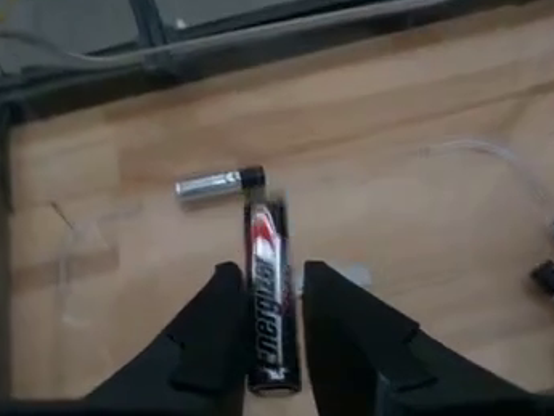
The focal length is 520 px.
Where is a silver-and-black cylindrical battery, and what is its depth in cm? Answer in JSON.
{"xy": [214, 185], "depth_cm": 25.3}
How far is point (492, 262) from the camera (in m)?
0.224
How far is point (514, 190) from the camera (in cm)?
24.1
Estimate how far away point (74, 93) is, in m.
0.296
